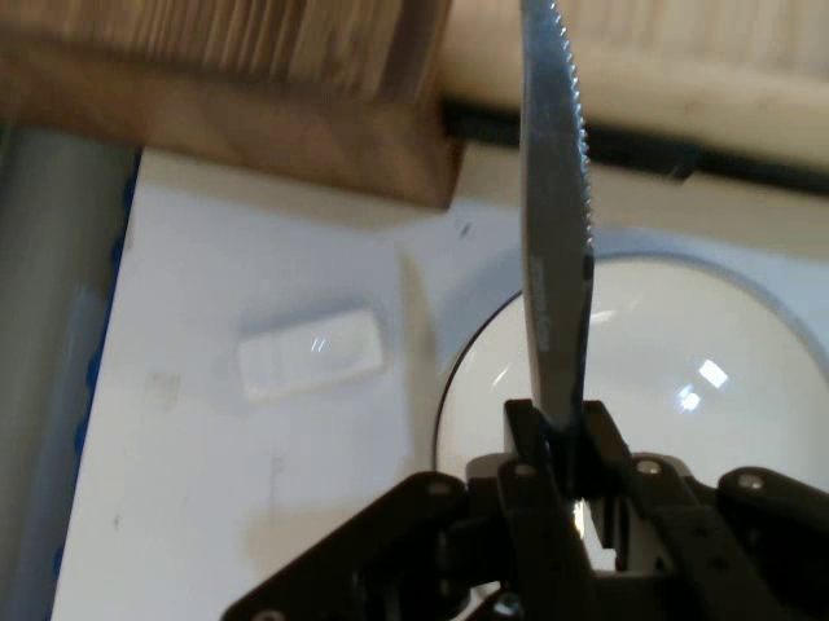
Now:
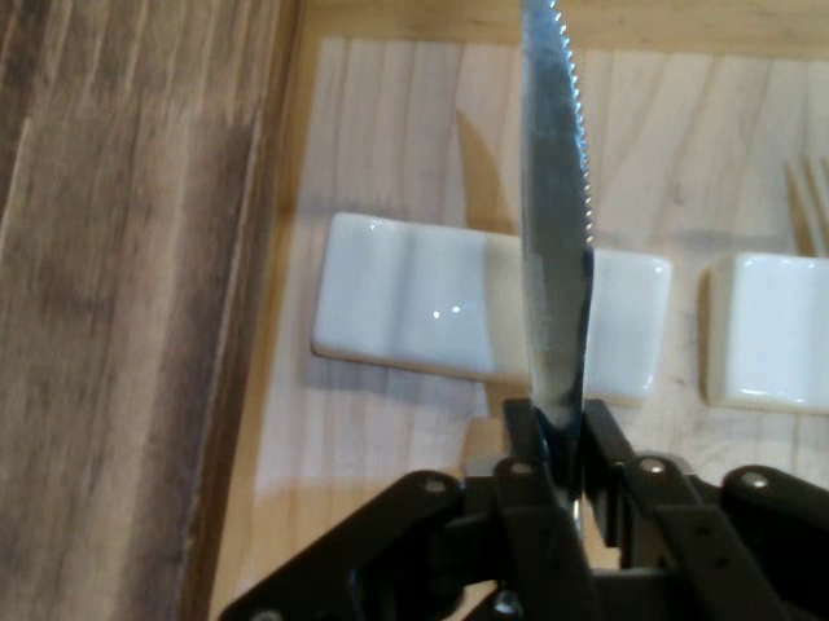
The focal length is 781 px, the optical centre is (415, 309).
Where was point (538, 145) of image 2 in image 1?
moved
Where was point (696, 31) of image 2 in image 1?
out of view
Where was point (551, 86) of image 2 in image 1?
moved
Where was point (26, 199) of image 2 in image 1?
out of view
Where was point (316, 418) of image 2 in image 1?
out of view
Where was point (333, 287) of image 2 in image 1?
out of view
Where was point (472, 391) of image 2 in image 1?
out of view
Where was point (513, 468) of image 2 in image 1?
on the gripper
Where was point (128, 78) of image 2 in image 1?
out of view
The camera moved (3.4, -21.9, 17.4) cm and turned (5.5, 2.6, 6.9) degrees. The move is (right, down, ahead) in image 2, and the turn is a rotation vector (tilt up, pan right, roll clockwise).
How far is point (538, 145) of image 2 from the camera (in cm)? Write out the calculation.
Match in image 1: it moved, so can't triangulate
Depth ~ 15.4 cm
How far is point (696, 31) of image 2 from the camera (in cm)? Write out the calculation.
Match in image 1: out of view, so can't triangulate
Depth ~ 25.0 cm
